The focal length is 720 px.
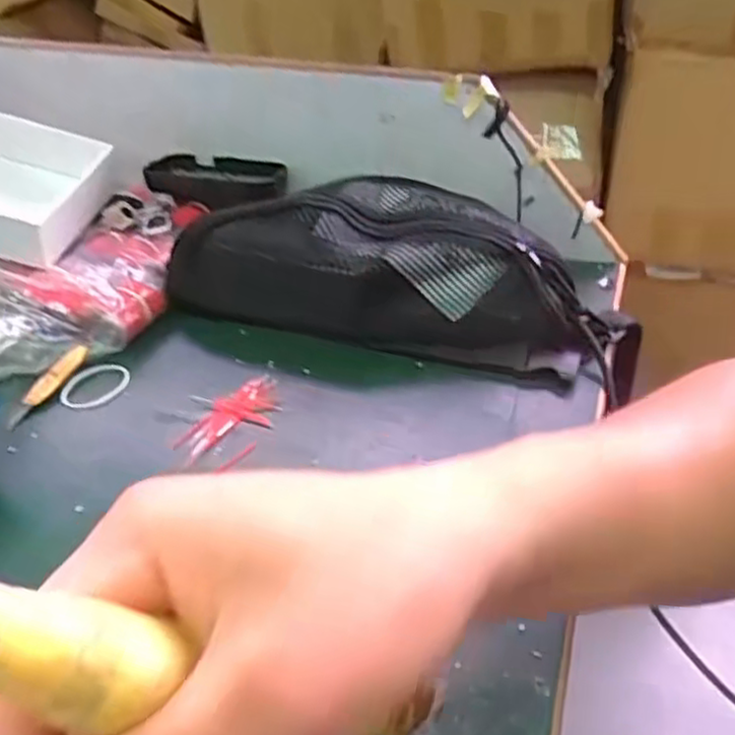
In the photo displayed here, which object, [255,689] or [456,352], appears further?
[456,352]

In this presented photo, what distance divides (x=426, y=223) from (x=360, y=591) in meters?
0.366

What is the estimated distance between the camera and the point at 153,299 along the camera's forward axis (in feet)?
1.734

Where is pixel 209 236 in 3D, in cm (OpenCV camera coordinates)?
(-10.7, -8.9, 50.8)

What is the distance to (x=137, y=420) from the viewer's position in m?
0.464

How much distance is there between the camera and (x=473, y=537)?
185 millimetres

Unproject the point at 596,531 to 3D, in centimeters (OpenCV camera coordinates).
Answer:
(6.9, 4.9, 21.1)

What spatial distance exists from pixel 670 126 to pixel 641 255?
1.373 ft

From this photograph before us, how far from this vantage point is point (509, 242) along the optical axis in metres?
0.485

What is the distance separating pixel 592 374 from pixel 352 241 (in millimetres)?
184

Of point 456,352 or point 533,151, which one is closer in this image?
point 456,352

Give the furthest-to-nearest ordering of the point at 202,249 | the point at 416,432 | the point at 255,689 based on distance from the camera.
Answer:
1. the point at 202,249
2. the point at 416,432
3. the point at 255,689

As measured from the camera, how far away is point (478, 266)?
0.484 meters

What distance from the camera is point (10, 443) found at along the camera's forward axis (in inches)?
17.63

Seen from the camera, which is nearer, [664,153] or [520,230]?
[520,230]

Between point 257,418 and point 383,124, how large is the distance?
10.17 inches

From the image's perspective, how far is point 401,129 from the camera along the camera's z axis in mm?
560

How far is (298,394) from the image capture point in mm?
465

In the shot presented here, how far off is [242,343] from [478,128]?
0.233 m

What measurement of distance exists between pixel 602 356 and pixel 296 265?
0.704ft

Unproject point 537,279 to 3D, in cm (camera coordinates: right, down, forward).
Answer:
(11.4, -5.9, 47.8)

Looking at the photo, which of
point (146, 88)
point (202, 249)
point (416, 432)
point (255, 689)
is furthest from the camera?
point (146, 88)

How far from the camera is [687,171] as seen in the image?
115.0 cm
